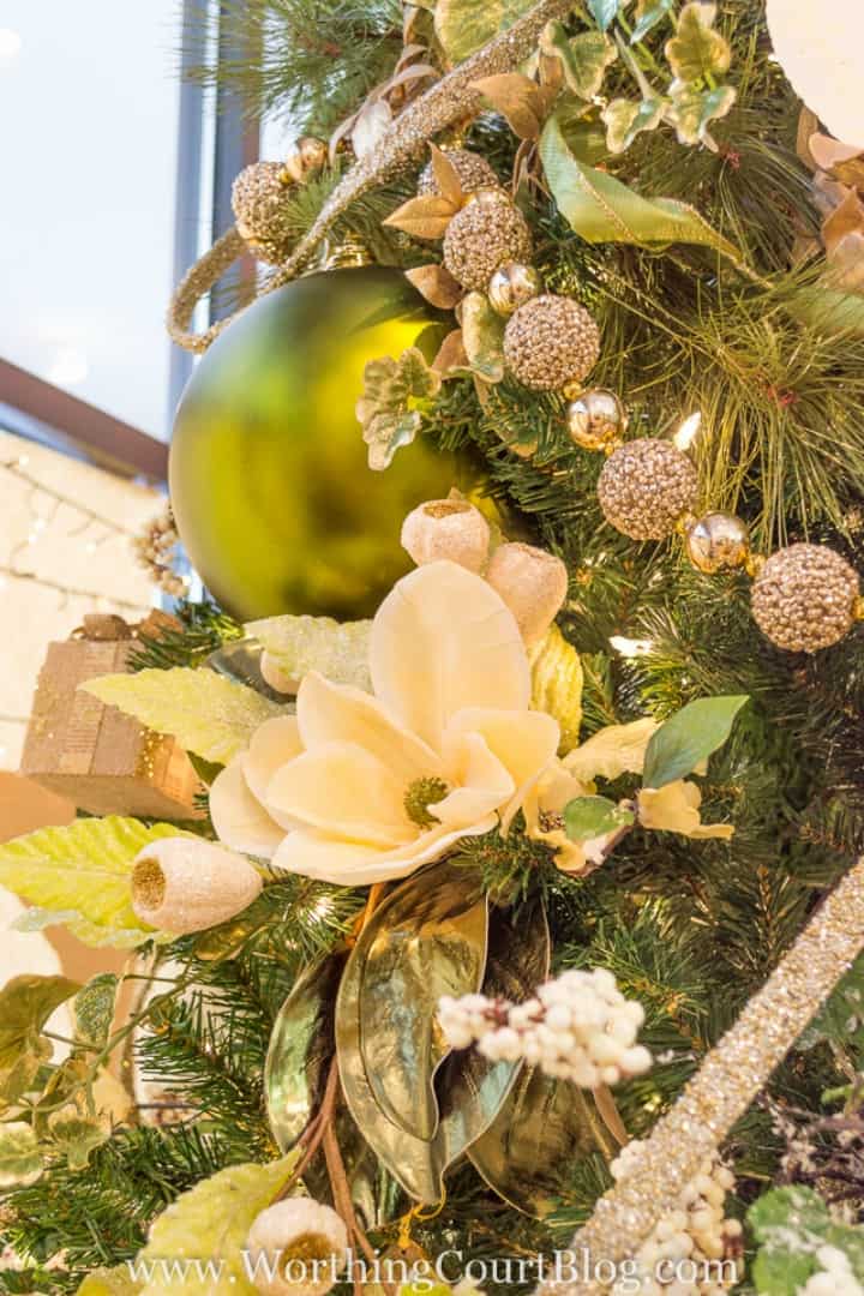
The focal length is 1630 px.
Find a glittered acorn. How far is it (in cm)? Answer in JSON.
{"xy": [191, 886], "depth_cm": 64.2}
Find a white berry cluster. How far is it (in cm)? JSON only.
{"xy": [555, 1027], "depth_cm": 51.9}
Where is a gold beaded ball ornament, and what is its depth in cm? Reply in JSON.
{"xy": [648, 489], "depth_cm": 70.4}
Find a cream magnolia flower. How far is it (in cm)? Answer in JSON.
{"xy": [396, 743], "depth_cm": 69.2}
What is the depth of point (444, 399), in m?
0.788
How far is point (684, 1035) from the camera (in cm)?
69.0
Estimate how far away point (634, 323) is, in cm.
79.1
